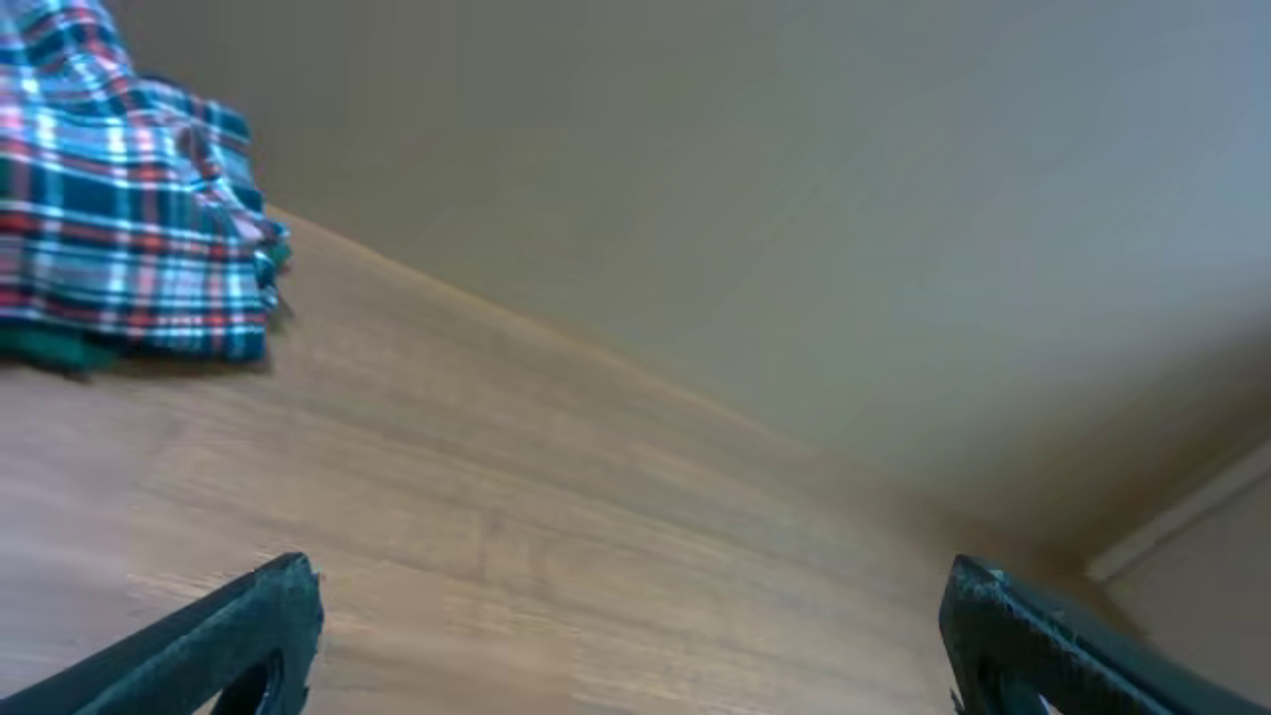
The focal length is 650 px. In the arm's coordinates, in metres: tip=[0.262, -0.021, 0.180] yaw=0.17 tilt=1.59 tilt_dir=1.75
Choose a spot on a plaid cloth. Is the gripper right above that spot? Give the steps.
Plaid cloth: pixel (140, 237)
Where the gripper would land: below the picture
Gap right in the picture ≈ -0.205 m
Gap up in the picture ≈ 0.234 m
Picture right, in the arm's axes = (cos(yaw), sin(yaw)) = (cos(0.17), sin(0.17)) = (0.986, 0.169)
Picture up, in the arm's axes = (-sin(yaw), cos(yaw)) = (-0.169, 0.986)
Move = gap right · picture right + gap up · picture up = -0.205 · (0.986, 0.169) + 0.234 · (-0.169, 0.986) = (-0.242, 0.196) m
New position = tip + move = (0.262, -0.021) + (-0.242, 0.196) = (0.020, 0.175) m
Length of the move = √((-0.242)² + 0.196²) = 0.311 m
Lined up (within 0.02 m)? 0.311 ≥ 0.02, so no
